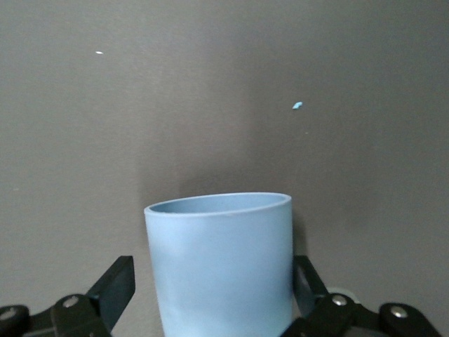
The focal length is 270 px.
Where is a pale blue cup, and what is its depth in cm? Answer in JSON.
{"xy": [222, 249], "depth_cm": 11.8}
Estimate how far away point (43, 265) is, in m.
0.186
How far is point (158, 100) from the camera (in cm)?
19.8
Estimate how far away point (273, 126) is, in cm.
19.5
